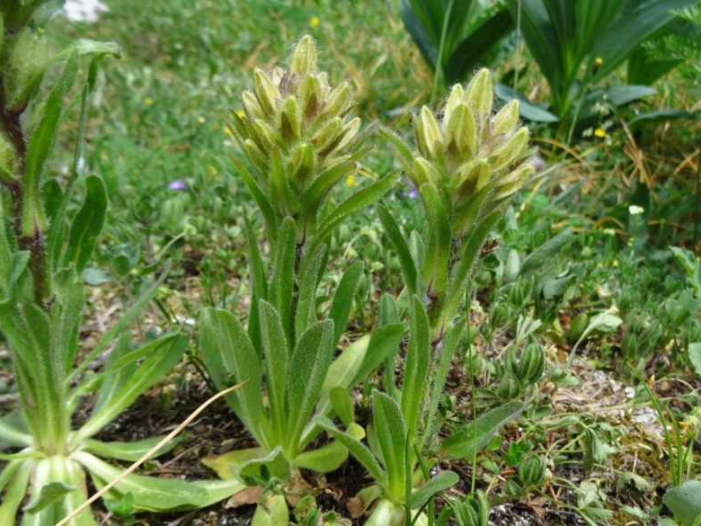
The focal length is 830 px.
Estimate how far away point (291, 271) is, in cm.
27.5
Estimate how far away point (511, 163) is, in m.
0.238
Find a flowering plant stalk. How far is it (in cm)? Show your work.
Location: (285, 301)
Endpoints: (281, 522), (307, 40)
Span in the image = √((307 − 281)² + (522 − 40)²) = 483 px
True span ≈ 15.8 cm
Distance = focal length × true span / span in the image = 830 × 15.8 / 483 = 27.2 cm
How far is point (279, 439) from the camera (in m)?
0.286
